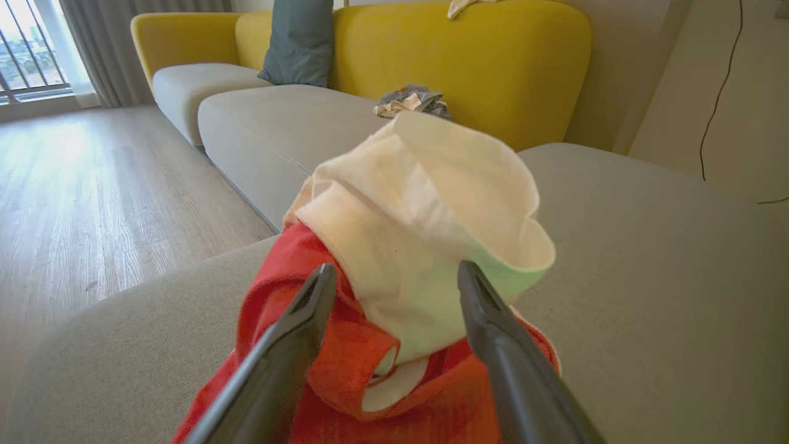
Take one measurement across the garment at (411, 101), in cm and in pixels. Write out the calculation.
Actual size ≈ 17.9 cm
Edges: (379, 100), (444, 102)
Apparent size = √((444 - 379)² + (102 - 100)²) = 65 px
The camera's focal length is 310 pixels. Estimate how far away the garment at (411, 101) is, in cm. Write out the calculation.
Depth = focal length · actual size / apparent size = 310 · 17.9 / 65 = 85.4 cm
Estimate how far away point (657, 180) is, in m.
0.549
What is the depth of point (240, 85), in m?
1.348
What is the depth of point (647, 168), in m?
0.598
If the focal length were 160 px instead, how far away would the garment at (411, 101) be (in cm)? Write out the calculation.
Depth = focal length · actual size / apparent size = 160 · 17.9 / 65 = 44.1 cm
